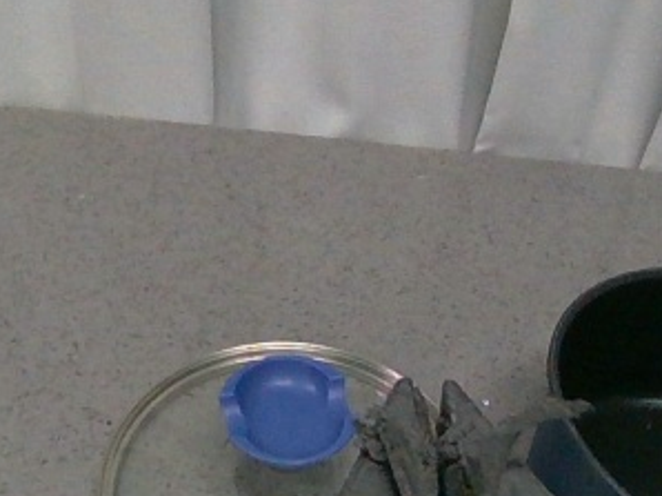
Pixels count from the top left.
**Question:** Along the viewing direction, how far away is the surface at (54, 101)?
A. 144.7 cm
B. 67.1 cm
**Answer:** B

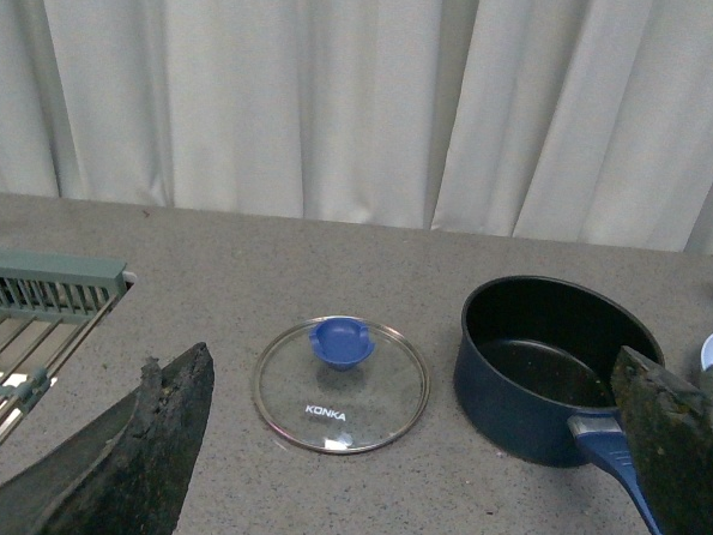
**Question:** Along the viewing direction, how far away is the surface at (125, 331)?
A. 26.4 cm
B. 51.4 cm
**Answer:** B

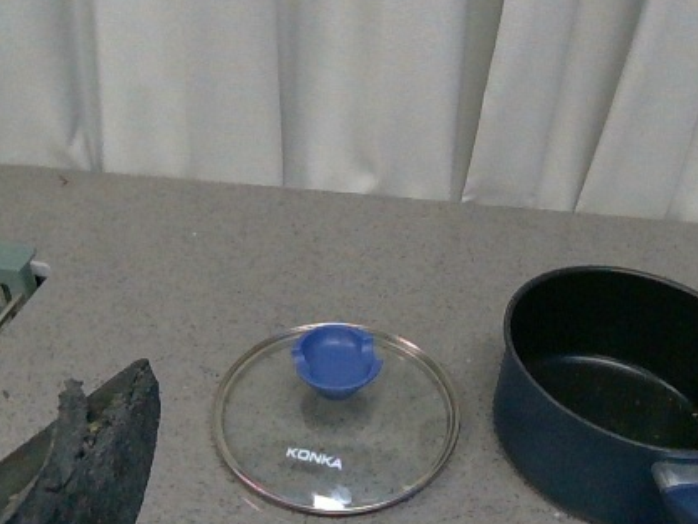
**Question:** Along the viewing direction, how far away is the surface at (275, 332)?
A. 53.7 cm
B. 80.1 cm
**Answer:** A

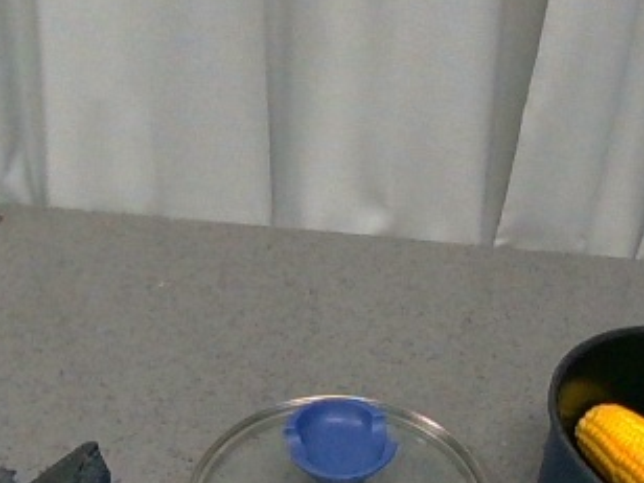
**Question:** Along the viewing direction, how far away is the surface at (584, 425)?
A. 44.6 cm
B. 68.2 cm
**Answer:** A

